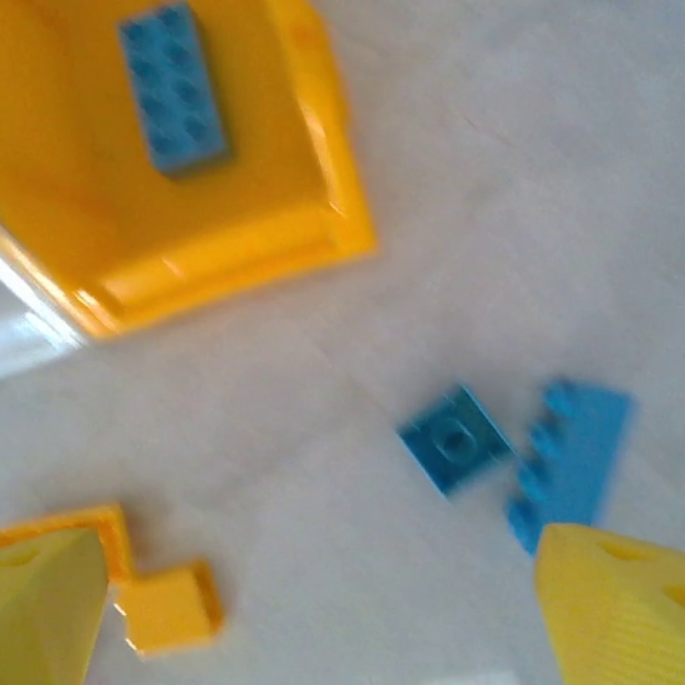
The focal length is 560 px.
Comparing the blue brick at 578,438 with the yellow bin at 106,257, the fingertips are nearer to the blue brick.
The TCP reaches the small teal-blue studded plastic brick at 163,46 after a tool-frame translation of 0.061 meters left, 0.081 meters up and 0.185 meters forward.
